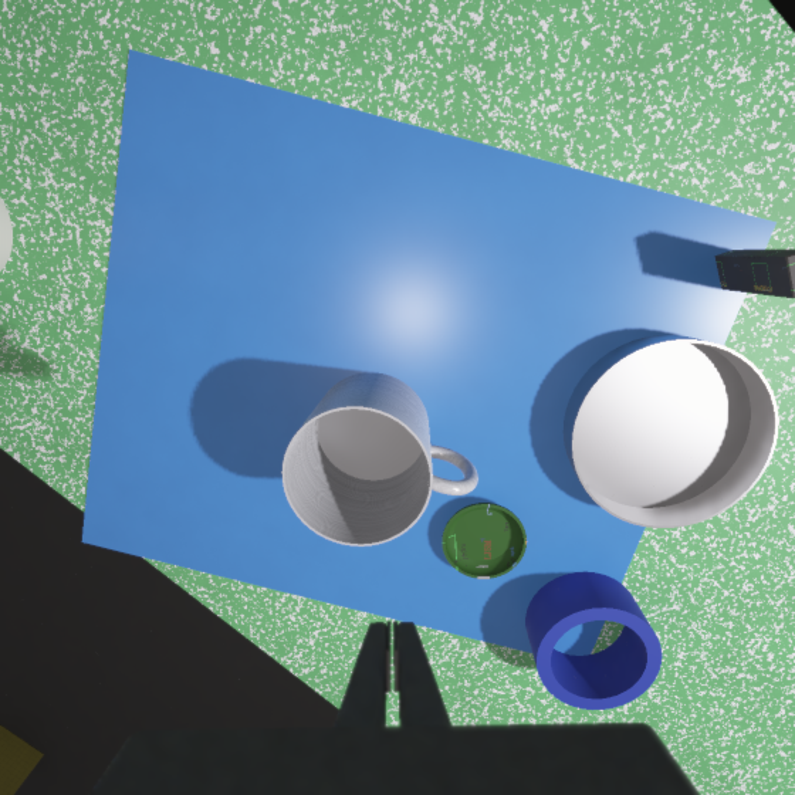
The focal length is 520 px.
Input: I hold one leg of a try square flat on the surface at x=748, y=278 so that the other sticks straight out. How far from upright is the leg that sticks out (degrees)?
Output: 90 degrees.
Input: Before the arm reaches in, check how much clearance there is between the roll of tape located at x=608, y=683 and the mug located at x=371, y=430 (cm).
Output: 14 centimetres.
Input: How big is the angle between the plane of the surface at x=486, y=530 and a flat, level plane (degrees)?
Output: 0 degrees.
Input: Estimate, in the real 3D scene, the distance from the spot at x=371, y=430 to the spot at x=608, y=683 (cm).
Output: 29 centimetres.
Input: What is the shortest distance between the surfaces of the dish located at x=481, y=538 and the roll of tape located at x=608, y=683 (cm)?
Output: 4 centimetres.
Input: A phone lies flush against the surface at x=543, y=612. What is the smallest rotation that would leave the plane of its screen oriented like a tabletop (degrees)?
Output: 90 degrees.
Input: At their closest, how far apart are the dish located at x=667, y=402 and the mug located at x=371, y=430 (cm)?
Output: 8 centimetres.
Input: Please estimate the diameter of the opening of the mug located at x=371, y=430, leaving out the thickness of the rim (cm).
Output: 9 centimetres.
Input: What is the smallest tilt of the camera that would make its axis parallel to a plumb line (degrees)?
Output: 16 degrees.
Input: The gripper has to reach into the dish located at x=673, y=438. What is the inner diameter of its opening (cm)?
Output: 14 centimetres.
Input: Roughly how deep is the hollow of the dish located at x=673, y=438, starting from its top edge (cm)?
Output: 3 centimetres.
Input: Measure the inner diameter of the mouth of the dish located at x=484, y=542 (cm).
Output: 6 centimetres.
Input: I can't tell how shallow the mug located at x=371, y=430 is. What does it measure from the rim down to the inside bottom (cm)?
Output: 10 centimetres.
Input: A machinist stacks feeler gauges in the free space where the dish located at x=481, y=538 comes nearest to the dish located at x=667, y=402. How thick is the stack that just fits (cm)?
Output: 6 centimetres.
